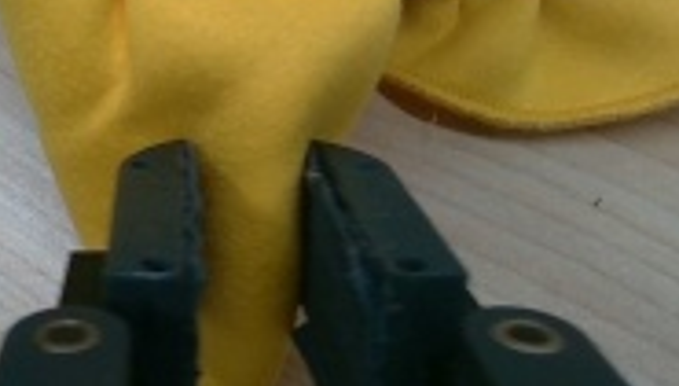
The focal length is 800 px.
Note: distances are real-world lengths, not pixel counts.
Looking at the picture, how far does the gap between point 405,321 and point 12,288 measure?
78 mm

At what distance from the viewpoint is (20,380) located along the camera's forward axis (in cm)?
6.0

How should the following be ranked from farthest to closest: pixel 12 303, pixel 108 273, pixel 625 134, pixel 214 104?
pixel 625 134 → pixel 12 303 → pixel 214 104 → pixel 108 273

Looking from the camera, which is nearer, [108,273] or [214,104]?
[108,273]

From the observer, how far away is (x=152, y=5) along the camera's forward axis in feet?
0.285

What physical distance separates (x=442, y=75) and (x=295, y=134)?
0.188ft

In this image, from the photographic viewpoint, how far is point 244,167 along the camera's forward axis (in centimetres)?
9.2

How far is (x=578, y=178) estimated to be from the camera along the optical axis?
0.141m

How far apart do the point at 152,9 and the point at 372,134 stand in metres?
0.063

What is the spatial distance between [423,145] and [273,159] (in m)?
0.055

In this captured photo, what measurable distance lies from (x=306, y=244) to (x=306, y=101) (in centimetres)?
1.7

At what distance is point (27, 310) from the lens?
0.407 ft

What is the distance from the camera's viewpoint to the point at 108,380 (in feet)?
0.200

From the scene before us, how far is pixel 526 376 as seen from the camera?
69 mm

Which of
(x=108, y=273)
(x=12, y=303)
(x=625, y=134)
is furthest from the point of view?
(x=625, y=134)

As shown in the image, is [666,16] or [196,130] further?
[666,16]

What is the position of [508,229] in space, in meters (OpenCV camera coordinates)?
(0.026, 0.006, 0.136)

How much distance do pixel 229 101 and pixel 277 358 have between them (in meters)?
0.032

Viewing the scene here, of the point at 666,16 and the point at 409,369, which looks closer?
the point at 409,369

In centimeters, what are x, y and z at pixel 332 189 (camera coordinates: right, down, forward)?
(-0.1, 0.0, 8.9)

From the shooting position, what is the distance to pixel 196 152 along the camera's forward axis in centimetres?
9.2

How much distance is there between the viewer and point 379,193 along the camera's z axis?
87mm

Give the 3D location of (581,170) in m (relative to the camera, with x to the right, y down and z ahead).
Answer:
(0.039, -0.004, 0.142)
